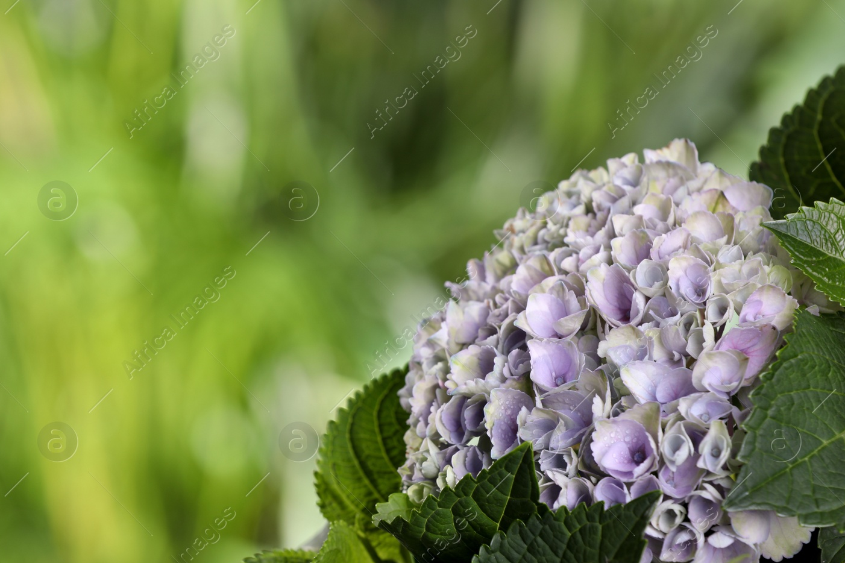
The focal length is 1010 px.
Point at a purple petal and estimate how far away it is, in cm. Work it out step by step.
Pixel: (656, 381)
Opposite edges: (620, 376), (697, 390)
Apparent span = sqrt((697 - 620)**2 + (390 - 376)**2) = 78 px
Physical span ~ 2.3 cm
Depth = focal length * physical span / apparent span = 1010 * 2.3 / 78 = 29.8 cm
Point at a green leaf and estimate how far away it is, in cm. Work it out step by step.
Pixel: (364, 453)
Opposite edges: (340, 519), (395, 371)
Apparent span = sqrt((395 - 340)**2 + (519 - 371)**2) = 158 px
Physical span ~ 6.2 cm
Depth = focal length * physical span / apparent span = 1010 * 6.2 / 158 = 39.6 cm
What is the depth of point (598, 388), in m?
0.307
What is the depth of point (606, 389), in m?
0.304
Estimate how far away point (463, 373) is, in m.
0.334
